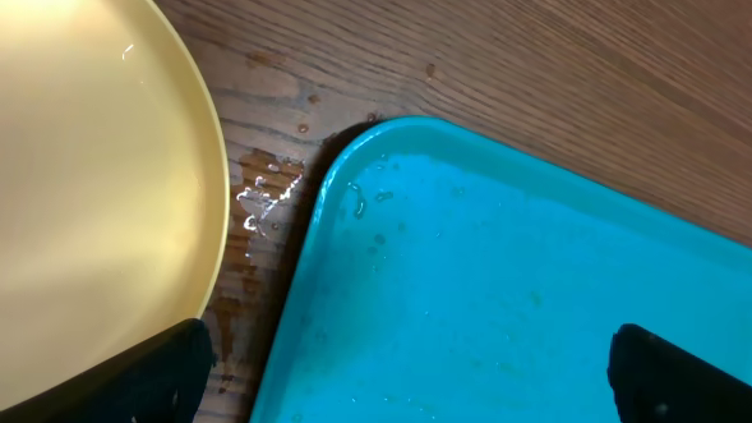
### Which way does the large turquoise-blue rectangular plastic tray @ (511, 297) travel if it's shoved outward, away from the photo's middle, right or left?
Right.

### Assuming x increases rightward, does the large turquoise-blue rectangular plastic tray @ (511, 297) have a smaller x-coordinate than the image's centre pixel?
No.

